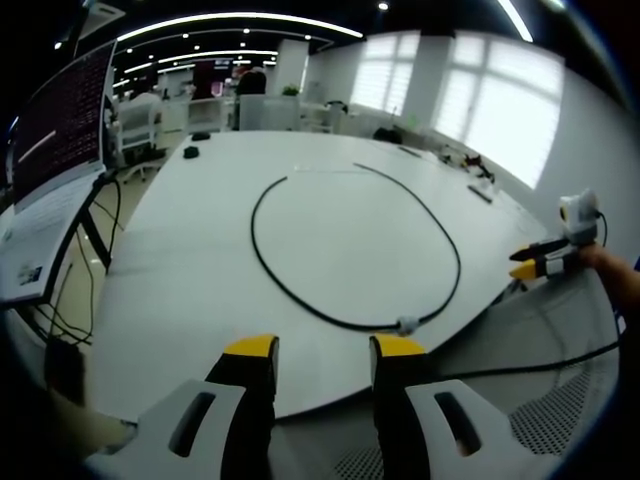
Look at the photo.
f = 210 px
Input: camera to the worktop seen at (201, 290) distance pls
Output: 25.5 cm or so.
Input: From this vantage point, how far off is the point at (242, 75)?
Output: Maybe 185.0 cm.
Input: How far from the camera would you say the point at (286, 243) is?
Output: 36.2 cm from the camera.
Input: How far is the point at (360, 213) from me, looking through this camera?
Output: The camera is 48.3 cm from the point at (360, 213).
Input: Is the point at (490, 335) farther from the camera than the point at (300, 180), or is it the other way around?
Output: My answer is the point at (300, 180).
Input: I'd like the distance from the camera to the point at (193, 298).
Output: I'd estimate 24.2 cm.
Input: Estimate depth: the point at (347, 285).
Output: Roughly 31.4 cm.
